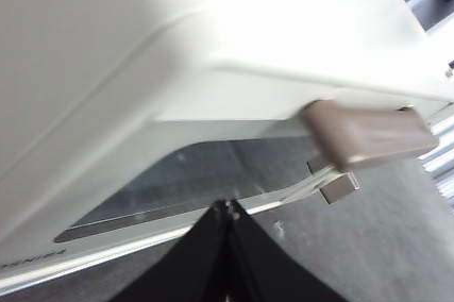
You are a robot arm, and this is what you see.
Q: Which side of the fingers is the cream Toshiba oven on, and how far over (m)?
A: left 0.029
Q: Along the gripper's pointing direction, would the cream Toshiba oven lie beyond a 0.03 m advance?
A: no
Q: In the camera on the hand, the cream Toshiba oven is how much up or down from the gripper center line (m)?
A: up 0.048
